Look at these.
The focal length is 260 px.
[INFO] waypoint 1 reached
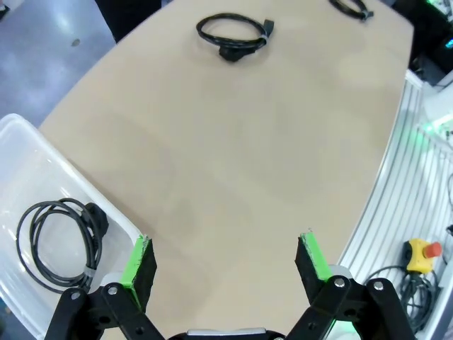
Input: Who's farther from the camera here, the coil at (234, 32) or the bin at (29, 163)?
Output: the coil
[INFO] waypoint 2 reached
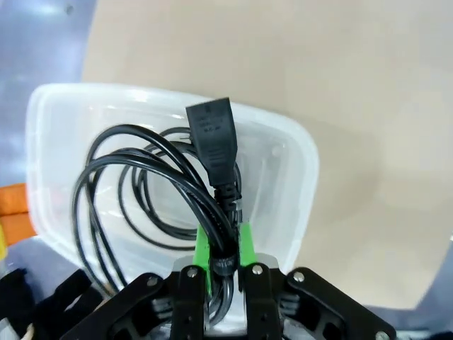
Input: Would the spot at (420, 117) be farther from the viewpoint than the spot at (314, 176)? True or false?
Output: true
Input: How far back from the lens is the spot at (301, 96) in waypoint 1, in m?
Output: 0.469 m
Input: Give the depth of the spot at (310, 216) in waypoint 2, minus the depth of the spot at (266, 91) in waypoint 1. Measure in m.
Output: -0.164 m
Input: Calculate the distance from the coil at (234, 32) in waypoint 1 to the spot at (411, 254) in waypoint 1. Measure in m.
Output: 0.680 m
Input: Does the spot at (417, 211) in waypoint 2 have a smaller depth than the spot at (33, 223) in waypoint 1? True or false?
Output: true
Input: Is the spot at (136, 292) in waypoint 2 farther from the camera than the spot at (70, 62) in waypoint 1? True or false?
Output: false
